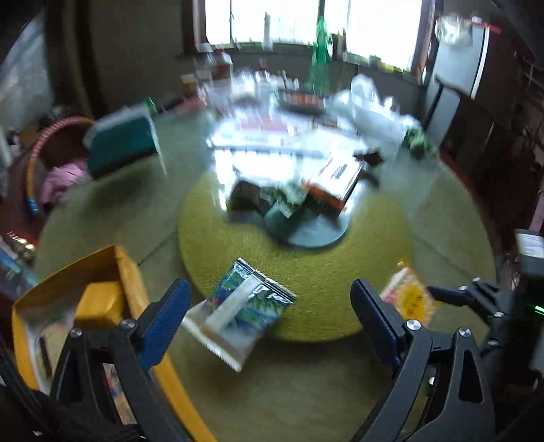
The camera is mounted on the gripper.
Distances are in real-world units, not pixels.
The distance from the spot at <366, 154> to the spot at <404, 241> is 6.2 inches.
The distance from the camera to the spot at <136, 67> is 36.9 inches.
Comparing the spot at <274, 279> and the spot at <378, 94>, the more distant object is the spot at <378, 94>.
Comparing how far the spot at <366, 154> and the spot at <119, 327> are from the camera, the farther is the spot at <366, 154>.
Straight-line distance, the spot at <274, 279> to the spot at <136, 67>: 65.9 inches.
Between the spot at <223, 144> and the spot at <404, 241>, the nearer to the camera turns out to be the spot at <404, 241>.
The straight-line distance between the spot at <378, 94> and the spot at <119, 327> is 68.6 inches.
